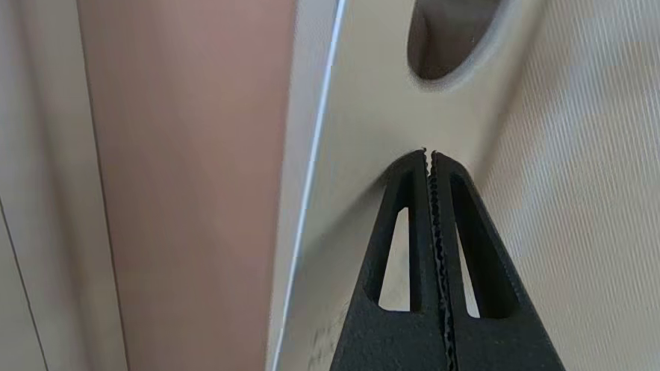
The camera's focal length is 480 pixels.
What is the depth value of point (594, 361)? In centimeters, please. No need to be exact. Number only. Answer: 18
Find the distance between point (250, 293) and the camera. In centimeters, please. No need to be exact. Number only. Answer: 44
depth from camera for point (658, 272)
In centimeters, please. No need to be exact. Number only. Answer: 15
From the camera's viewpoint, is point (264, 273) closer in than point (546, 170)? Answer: No
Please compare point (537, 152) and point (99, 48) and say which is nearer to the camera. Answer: point (537, 152)
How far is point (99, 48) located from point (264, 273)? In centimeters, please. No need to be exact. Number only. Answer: 27
